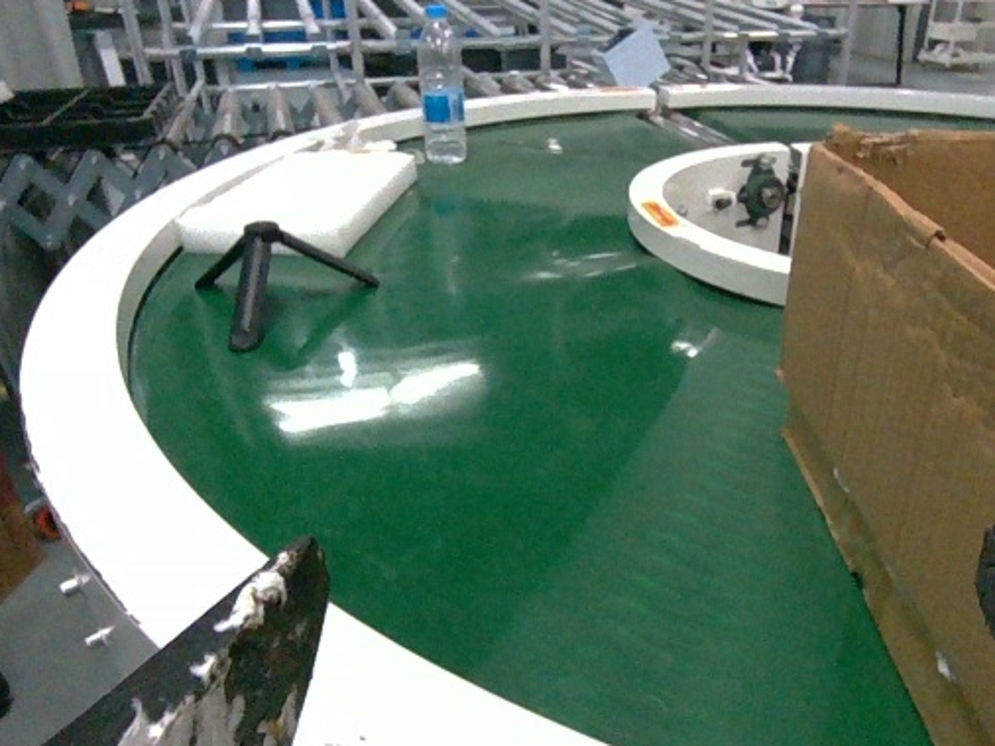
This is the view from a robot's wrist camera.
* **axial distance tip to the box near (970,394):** 16.9 centimeters
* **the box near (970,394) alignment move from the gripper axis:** right 13.0 centimeters and down 8.0 centimeters
